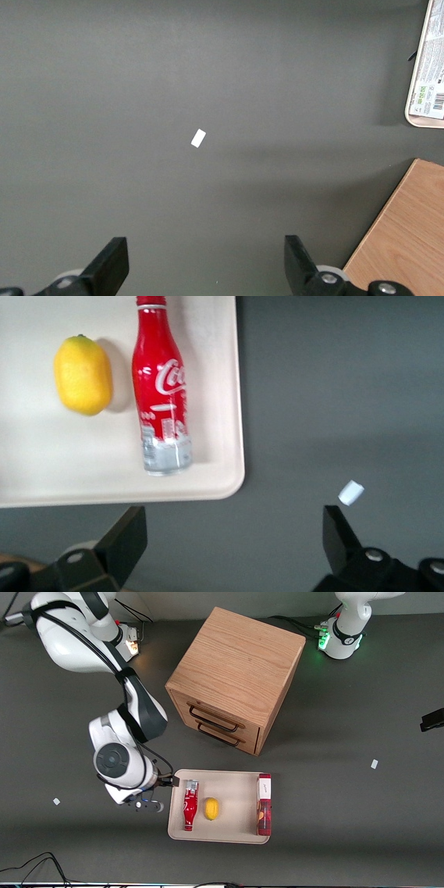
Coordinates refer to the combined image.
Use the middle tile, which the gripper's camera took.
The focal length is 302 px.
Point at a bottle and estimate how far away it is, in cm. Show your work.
Position in the image: (161, 401)
Edge pixels: (132, 382), (184, 377)
Size in the image = sqrt((184 - 132)^2 + (382 - 377)^2) = 52 px
True size: about 4.9 cm
Distance from the camera = focal length * true size / size in the image = 302 * 4.9 / 52 = 28.5 cm
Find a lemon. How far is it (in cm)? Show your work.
Position in the image: (82, 373)
Edge pixels: (78, 335), (88, 416)
Size in the image = sqrt((88 - 78)^2 + (416 - 335)^2) = 82 px
True size: about 8.2 cm
Distance from the camera = focal length * true size / size in the image = 302 * 8.2 / 82 = 30.2 cm
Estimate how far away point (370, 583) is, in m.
0.08
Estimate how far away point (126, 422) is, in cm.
35.0
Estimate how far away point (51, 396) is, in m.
0.34
